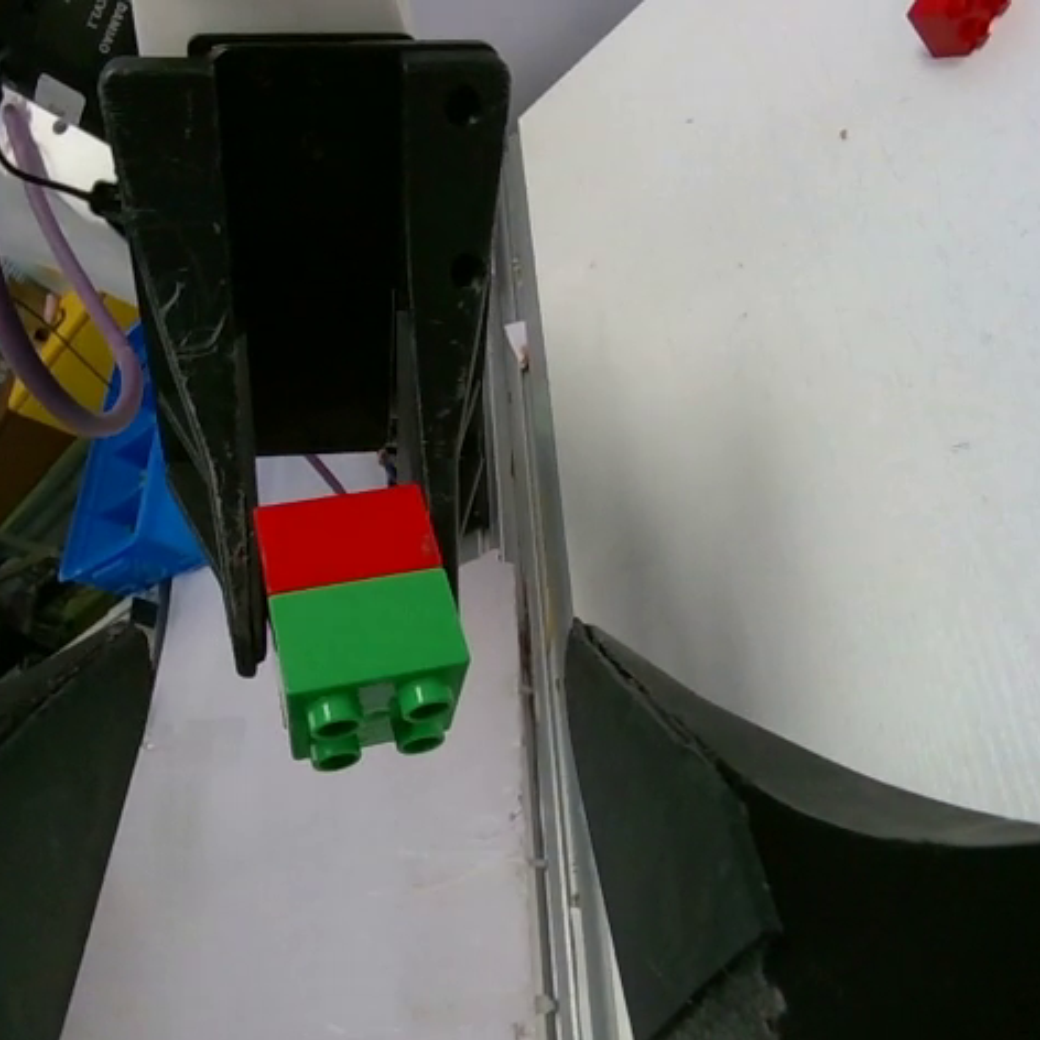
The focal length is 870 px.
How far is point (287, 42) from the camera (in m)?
0.173
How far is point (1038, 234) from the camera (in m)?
0.351
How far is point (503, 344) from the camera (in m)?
0.613
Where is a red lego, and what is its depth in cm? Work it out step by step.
Position in the image: (322, 540)
Edge pixels: (261, 552), (431, 525)
Size in the image = √((431 - 261)² + (552 - 525)²) = 172 px
True size ≈ 3.1 cm
Distance = focal length × true size / size in the image = 870 × 3.1 / 172 = 15.7 cm
